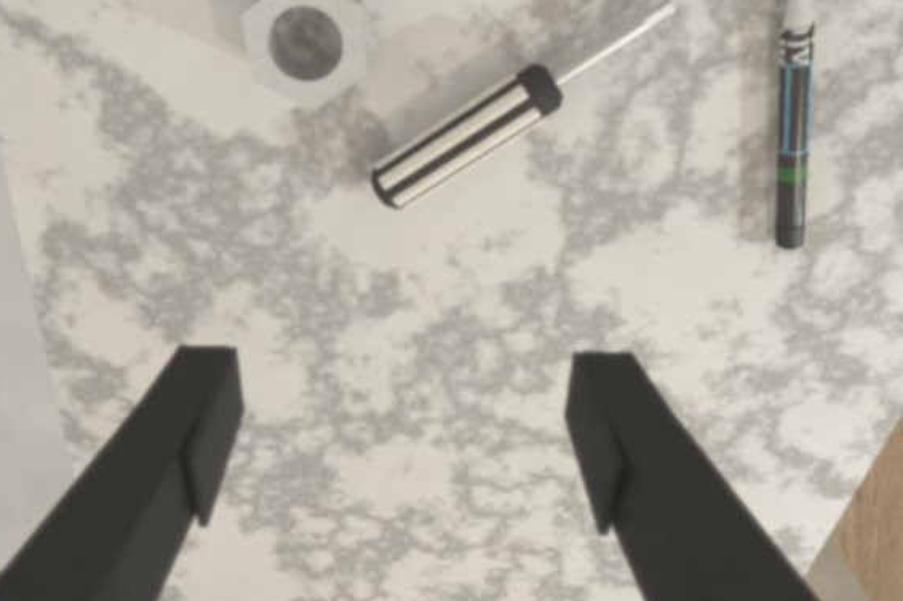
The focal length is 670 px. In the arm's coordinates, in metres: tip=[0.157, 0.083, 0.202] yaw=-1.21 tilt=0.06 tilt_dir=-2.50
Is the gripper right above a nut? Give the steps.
Nut: at (282, 63)
Spot straight below the gripper: (401, 128)
Gap right in the image ≈ -0.041 m
Gap up in the image ≈ 0.028 m
Image right, in the arm's axes = (cos(yaw), sin(yaw)) = (cos(-1.21), sin(-1.21)) = (0.353, -0.936)
Image up, in the arm's axes = (-sin(yaw), cos(yaw)) = (0.936, 0.353)
Move = gap right × image right + gap up × image up = -0.041 × (0.353, -0.936) + 0.028 × (0.936, 0.353) = (0.012, 0.048) m
Goal = tip + move = (0.157, 0.083) + (0.012, 0.048) = (0.169, 0.131) m
Length of the move = √(0.012² + 0.048²) = 0.049 m
Lined up (within 0.02 m)? 0.049 ≥ 0.02, so no
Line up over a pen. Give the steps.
Pen: at (795, 114)
Spot straight below the gripper: (401, 128)
Gap right in the image ≈ 0.140 m
Gap up in the image ≈ 0.009 m
Image right, in the arm's axes = (cos(yaw), sin(yaw)) = (cos(-1.21), sin(-1.21)) = (0.353, -0.936)
Image up, in the arm's axes = (-sin(yaw), cos(yaw)) = (0.936, 0.353)
Move = gap right × image right + gap up × image up = 0.140 × (0.353, -0.936) + 0.009 × (0.936, 0.353) = (0.058, -0.128) m
Goal = tip + move = (0.157, 0.083) + (0.058, -0.128) = (0.215, -0.045) m
Length of the move = √(0.058² + (-0.128)²) = 0.141 m
Lined up to begin with (within 0.02 m)? 0.141 ≥ 0.02, so no
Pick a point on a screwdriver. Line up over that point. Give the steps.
Screwdriver: at (493, 120)
Spot straight below the gripper: (401, 128)
Gap right in the image ≈ 0.031 m
Gap up in the image ≈ 0.010 m
Image right, in the arm's axes = (cos(yaw), sin(yaw)) = (cos(-1.21), sin(-1.21)) = (0.353, -0.936)
Image up, in the arm's axes = (-sin(yaw), cos(yaw)) = (0.936, 0.353)
Move = gap right × image right + gap up × image up = 0.031 × (0.353, -0.936) + 0.010 × (0.936, 0.353) = (0.020, -0.025) m
Goal = tip + move = (0.157, 0.083) + (0.020, -0.025) = (0.177, 0.058) m
Length of the move = √(0.020² + (-0.025)²) = 0.032 m
Lined up to begin with (within 0.02 m)? 0.032 ≥ 0.02, so no
